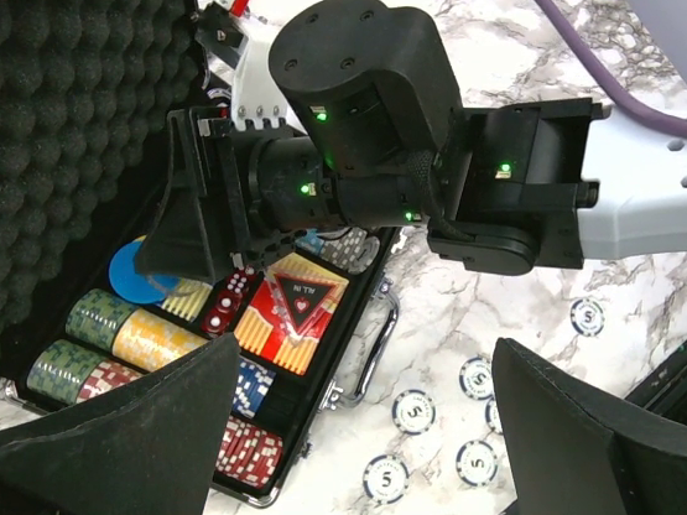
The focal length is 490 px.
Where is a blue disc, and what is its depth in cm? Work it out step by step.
Pixel: (133, 286)
Endpoints: (115, 254), (162, 300)
Size in pixels = sqrt((162 - 115)^2 + (300 - 254)^2) = 66 px
Physical size ≈ 5.0 cm
Distance from the camera = focal length * physical size / size in pixels = 490 * 5.0 / 66 = 37.1 cm
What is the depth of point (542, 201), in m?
0.219
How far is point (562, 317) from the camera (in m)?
0.507
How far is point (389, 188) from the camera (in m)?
0.261
